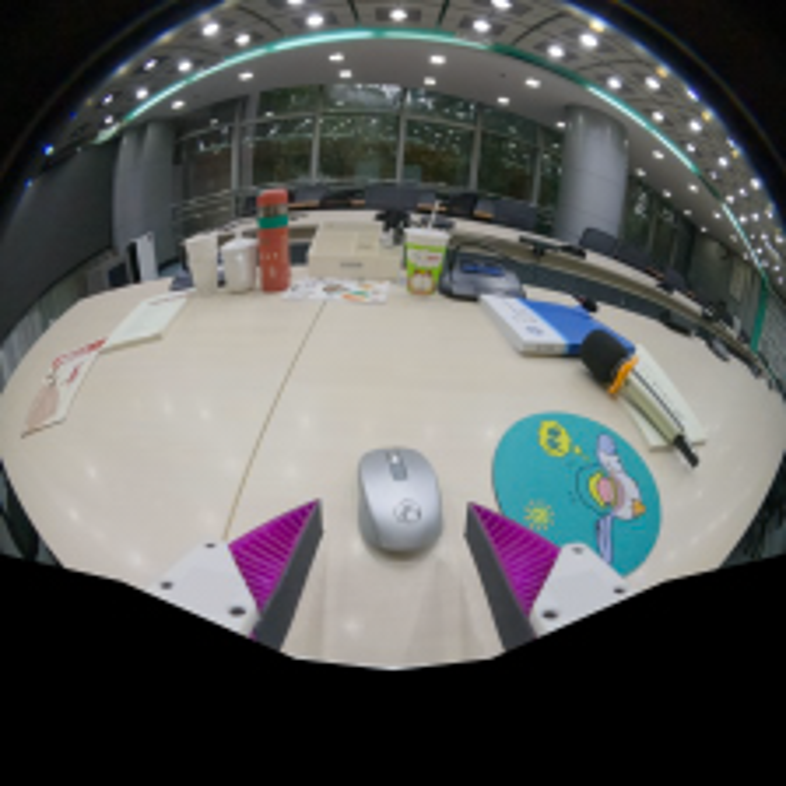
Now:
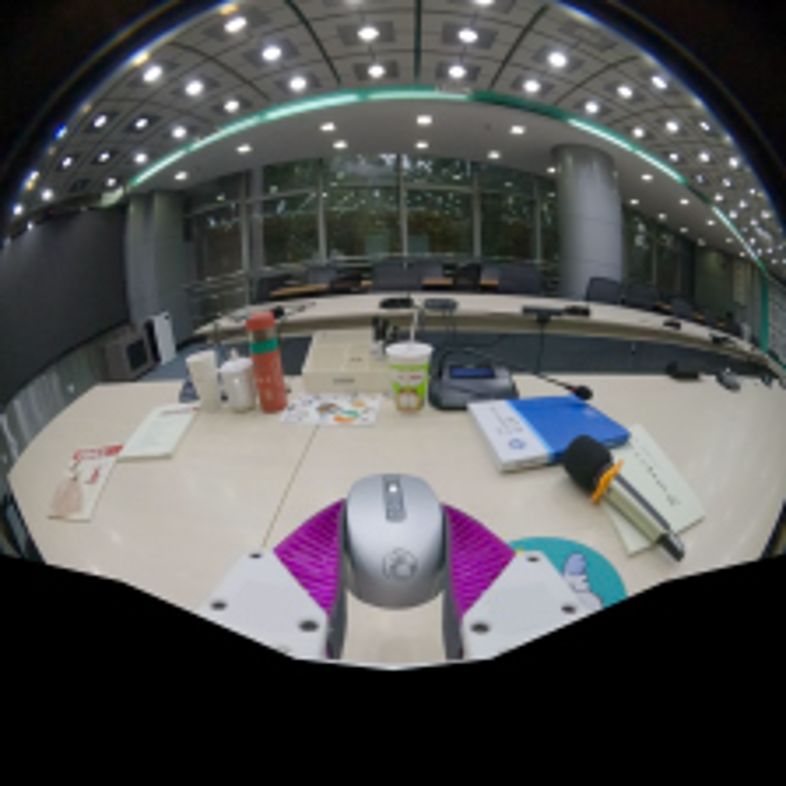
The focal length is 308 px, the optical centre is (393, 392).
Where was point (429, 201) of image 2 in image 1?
[427, 135]
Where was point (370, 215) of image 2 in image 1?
[363, 143]
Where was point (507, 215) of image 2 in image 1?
[506, 158]
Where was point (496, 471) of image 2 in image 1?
[515, 352]
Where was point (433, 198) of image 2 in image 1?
[431, 132]
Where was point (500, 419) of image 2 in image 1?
[513, 310]
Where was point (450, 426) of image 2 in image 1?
[463, 311]
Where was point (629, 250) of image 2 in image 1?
[628, 215]
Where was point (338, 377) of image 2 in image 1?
[346, 261]
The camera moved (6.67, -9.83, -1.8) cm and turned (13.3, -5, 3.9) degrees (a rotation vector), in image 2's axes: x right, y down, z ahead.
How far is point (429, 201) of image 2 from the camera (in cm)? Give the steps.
Match in image 1: (427, 135)
Lens distortion: too large to triangulate
Depth ≈ 450.3 cm
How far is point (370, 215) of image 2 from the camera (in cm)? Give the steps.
Match in image 1: (363, 143)
Lens distortion: too large to triangulate
Depth ≈ 455.0 cm
